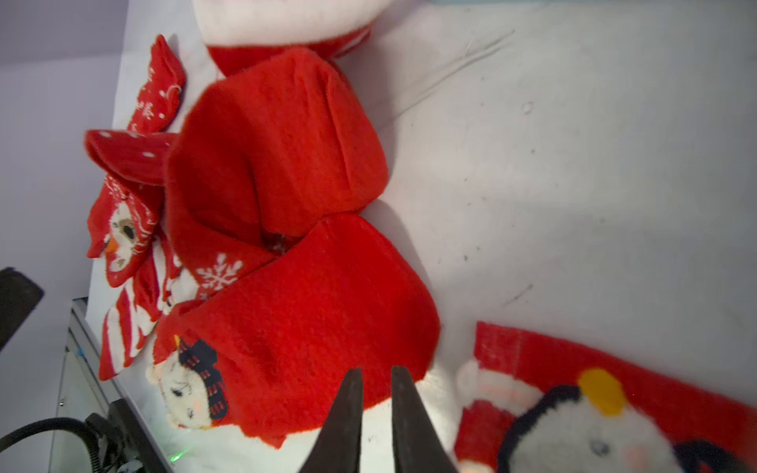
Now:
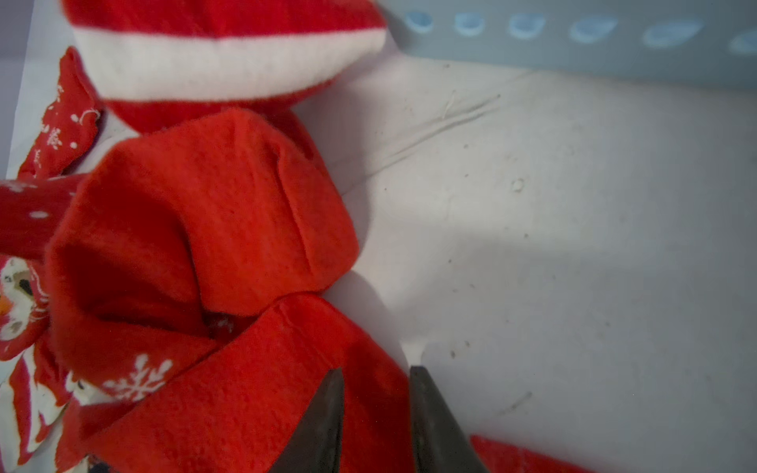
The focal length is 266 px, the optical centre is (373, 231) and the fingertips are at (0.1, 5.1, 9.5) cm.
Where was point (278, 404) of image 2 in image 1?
[320, 301]
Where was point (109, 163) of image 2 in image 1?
[204, 99]
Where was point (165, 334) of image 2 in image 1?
[237, 242]
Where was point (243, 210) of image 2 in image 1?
[298, 134]
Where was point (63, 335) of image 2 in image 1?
[172, 226]
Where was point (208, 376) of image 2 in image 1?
[268, 277]
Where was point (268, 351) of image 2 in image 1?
[315, 258]
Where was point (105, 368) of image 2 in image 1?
[198, 259]
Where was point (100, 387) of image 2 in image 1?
[194, 273]
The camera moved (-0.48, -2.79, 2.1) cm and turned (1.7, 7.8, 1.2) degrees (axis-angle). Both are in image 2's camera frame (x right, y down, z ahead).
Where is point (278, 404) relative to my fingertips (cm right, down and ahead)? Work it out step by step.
Same point in image 1: (320, 301)
Lens distortion: small
Corrected for the turn = (320, 301) rotated by (-1.7, -7.8, -1.2) degrees = (282, 314)
Disparity in y = 314 - 404 = -90 px
Pixels from centre = 314 - 231 = 83 px
Depth = (focal length · move down - pixels from centre · move ahead) / disparity = (266 · (-2.79) - 83 · 2.1) / (-90) = (-742.14 - 174.3) / (-90) = -916.44 / (-90) = 10.2 cm
Right of the camera ≈ -3.7 cm
Down from the camera ≈ 6.2 cm
From the fingertips = (right, down, depth) - fingertips = (-3.7, 6.2, 10.2) - (0.1, 5.1, 9.5) = (-3.8, 1.1, 0.7) cm
Between the fingers? maybe
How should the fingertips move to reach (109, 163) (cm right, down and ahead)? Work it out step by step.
Same point in image 1: (204, 99)
Lens distortion: small, but non-square pixels can throw off triangulation
Depth ≈ 8.9 cm
Right of the camera ≈ -8.9 cm
Down from the camera ≈ -2.1 cm
From the fingertips = (right, down, depth) - fingertips = (-8.9, -2.1, 8.9) - (0.1, 5.1, 9.5) = (-9.0, -7.2, -0.6) cm
Between the fingers? no
